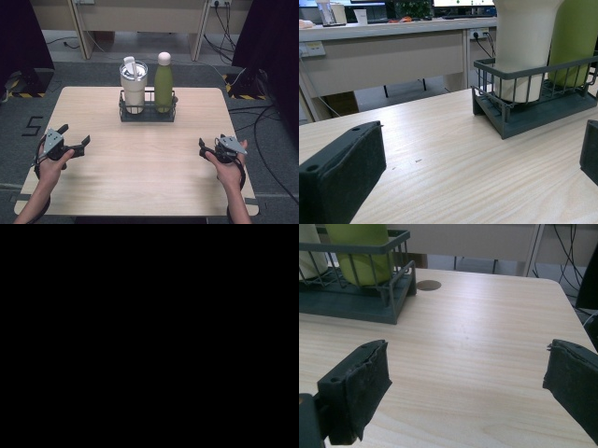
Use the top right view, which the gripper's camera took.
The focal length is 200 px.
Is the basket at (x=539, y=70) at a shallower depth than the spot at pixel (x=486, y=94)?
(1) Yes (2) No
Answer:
1
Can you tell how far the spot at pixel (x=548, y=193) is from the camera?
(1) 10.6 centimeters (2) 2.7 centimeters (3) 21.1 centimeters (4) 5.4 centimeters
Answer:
3
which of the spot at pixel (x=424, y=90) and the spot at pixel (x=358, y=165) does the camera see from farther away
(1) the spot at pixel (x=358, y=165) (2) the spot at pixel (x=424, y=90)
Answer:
2
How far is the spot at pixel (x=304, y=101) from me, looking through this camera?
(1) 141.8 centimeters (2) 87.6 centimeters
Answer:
1
